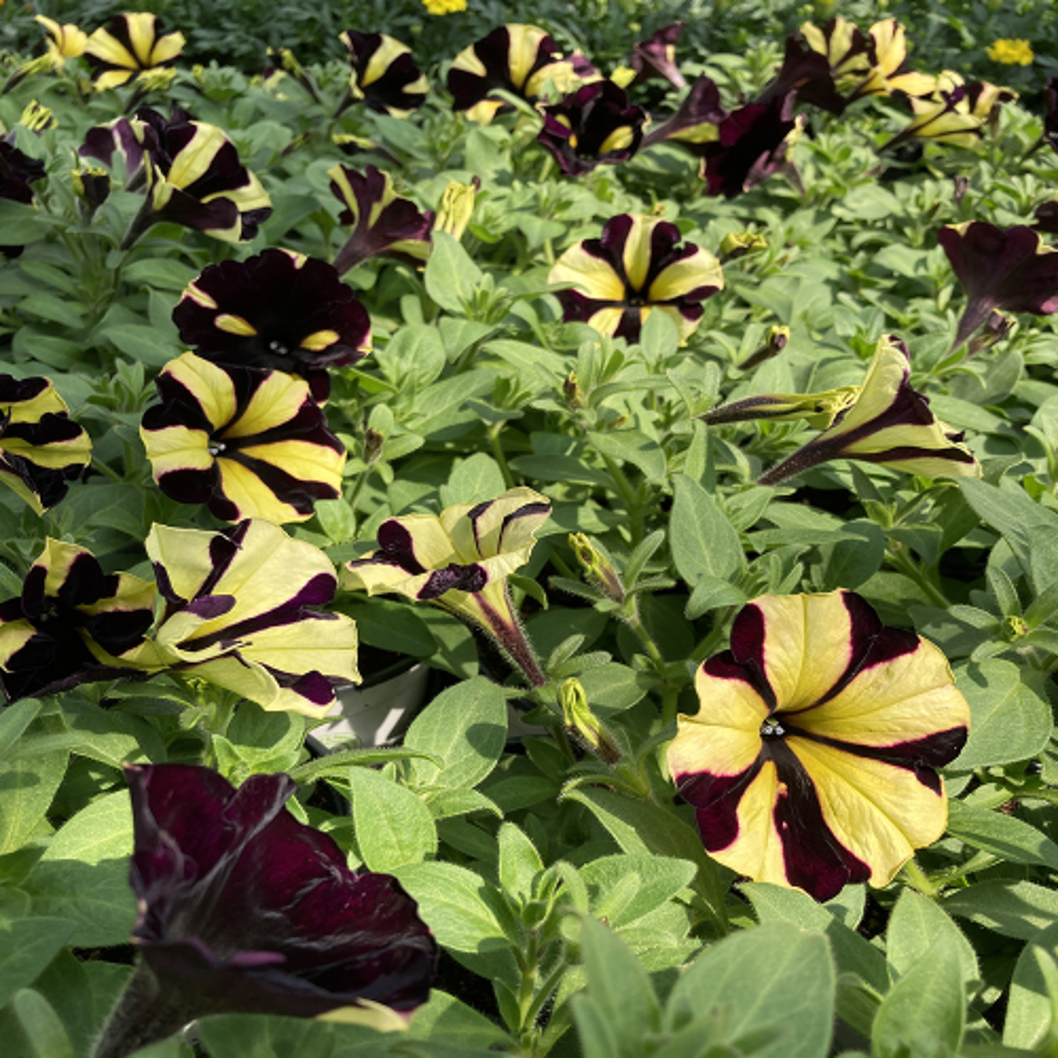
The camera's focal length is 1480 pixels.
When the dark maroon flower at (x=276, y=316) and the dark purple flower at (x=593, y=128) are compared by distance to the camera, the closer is the dark maroon flower.
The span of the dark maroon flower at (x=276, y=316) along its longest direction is 6.1 centimetres.
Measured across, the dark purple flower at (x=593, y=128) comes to 4.7 centimetres.
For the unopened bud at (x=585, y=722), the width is 0.8 centimetres.
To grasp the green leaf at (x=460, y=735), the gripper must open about 2.4 centimetres.
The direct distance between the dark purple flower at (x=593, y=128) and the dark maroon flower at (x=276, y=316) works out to 23.5 centimetres.
